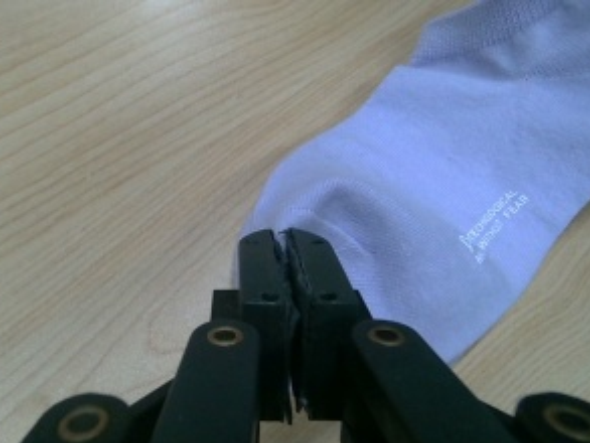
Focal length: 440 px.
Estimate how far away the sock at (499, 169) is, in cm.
17.1
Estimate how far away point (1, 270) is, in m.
0.146
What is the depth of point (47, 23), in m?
0.195
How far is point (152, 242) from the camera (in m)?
0.154
